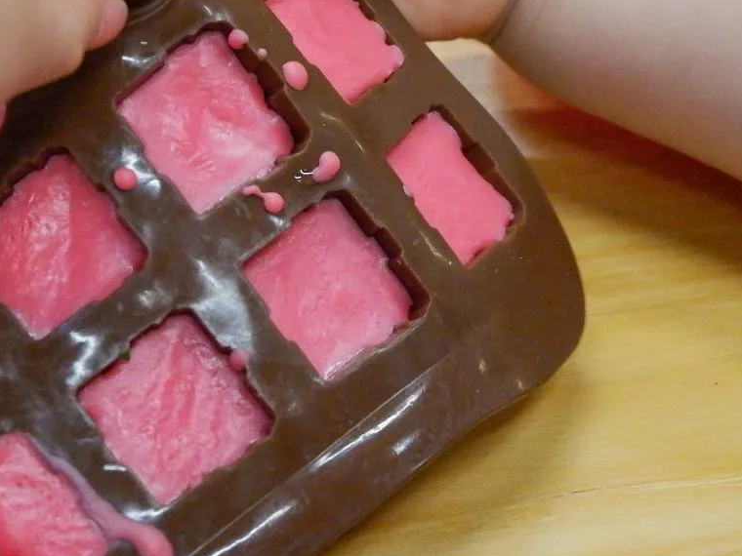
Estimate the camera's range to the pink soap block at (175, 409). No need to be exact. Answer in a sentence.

Measured from the camera, the pink soap block at (175, 409) is 27 cm away.

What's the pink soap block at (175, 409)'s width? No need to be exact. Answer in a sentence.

The physical width of the pink soap block at (175, 409) comes out to 2 cm.

